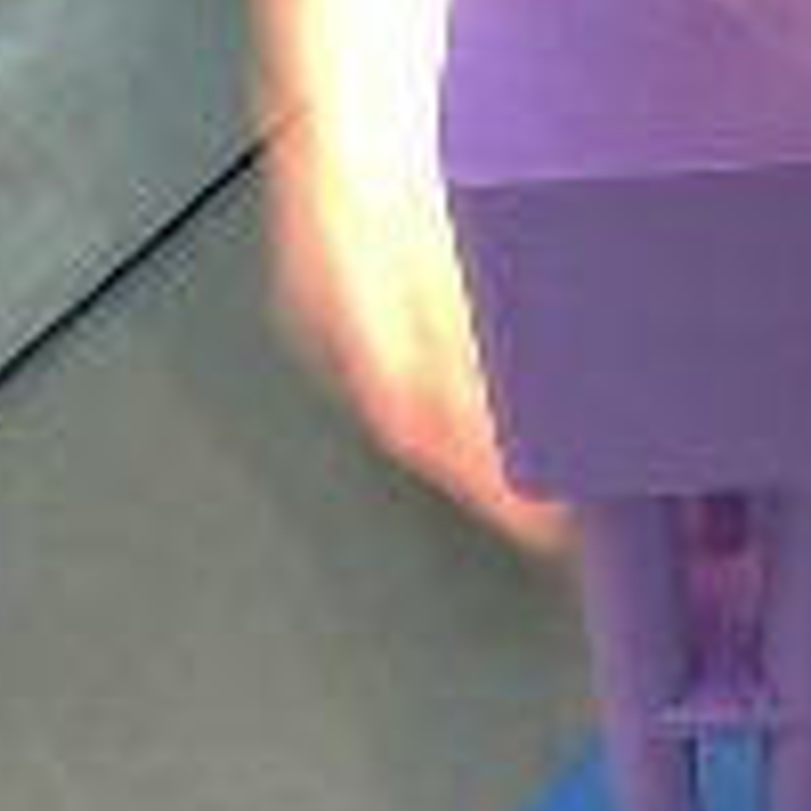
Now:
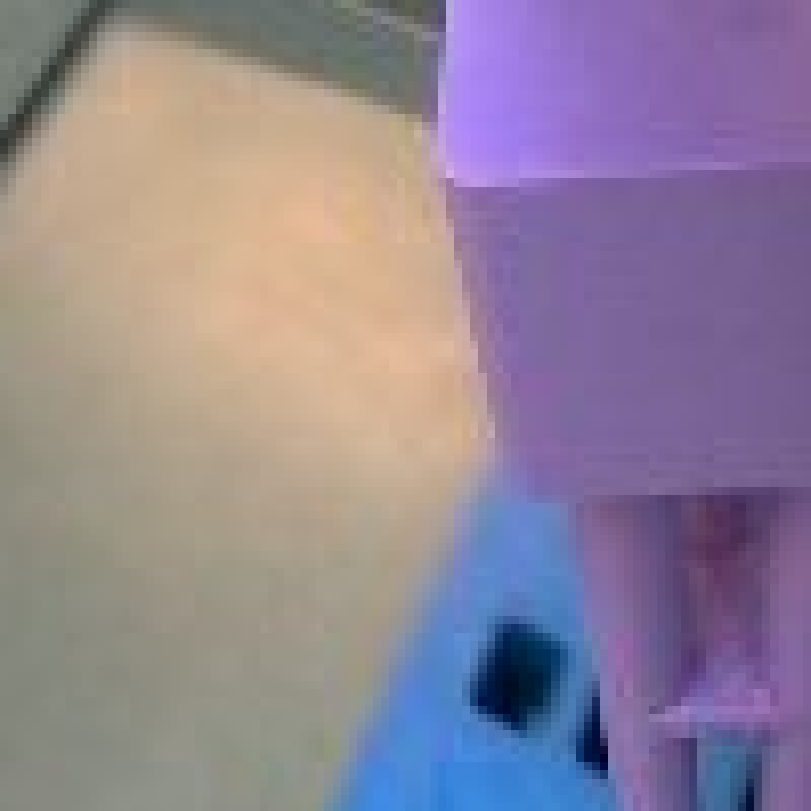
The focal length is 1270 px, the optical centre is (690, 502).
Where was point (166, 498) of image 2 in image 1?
[389, 492]
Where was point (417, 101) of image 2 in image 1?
hidden
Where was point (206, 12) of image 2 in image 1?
hidden
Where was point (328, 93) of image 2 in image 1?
hidden
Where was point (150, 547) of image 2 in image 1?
[364, 532]
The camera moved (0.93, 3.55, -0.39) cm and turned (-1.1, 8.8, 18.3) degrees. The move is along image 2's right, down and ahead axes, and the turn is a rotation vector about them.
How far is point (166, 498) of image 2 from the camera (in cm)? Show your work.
Same point in image 1: (389, 492)
Lens distortion: small
Without the rotation = (389, 492) rotated by (1.1, -8.8, -18.3) degrees = (186, 599)
Shift in y = 599 - 498 = 101 px
Pixels from centre = 599 - 502 = 97 px
Depth = (focal length * move down - pixels from centre * move ahead) / shift = (1270 * 3.55 - 97 * (-0.39)) / 101 = (4508.5 - (-37.83)) / 101 = 4546.33 / 101 = 45.0 cm
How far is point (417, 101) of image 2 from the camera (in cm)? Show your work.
Same point in image 1: hidden, so can't triangulate
Depth by eye ~ 50.8 cm
